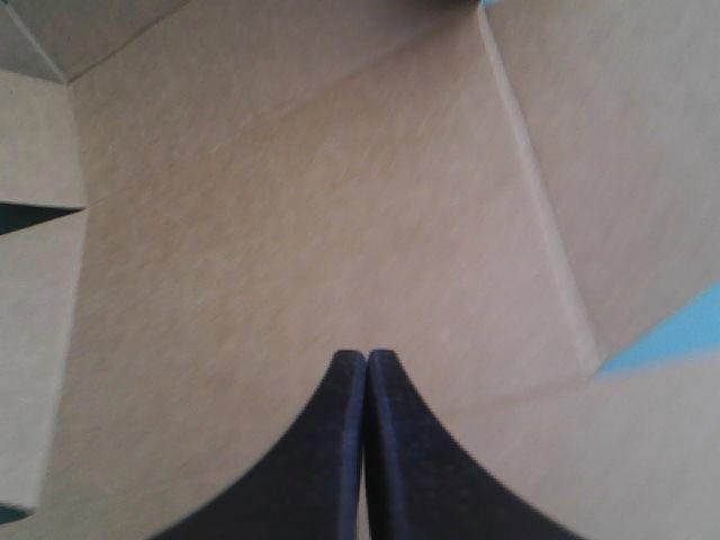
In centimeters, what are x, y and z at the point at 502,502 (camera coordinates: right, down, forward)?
(1.7, 3.1, 6.7)

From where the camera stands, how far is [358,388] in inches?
3.90

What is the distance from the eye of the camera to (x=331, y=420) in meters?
0.09

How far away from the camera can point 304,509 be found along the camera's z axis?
6.5 cm

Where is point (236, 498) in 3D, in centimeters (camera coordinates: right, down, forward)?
(-1.5, 3.0, 6.7)

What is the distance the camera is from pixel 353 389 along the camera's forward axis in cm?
9.8

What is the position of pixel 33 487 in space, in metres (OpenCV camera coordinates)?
(-0.172, 0.129, 0.296)

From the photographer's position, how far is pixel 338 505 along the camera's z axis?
2.59 inches

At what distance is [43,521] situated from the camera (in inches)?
11.30

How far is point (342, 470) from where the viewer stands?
7.4 centimetres

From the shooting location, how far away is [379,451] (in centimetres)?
8.4

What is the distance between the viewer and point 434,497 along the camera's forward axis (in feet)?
0.22
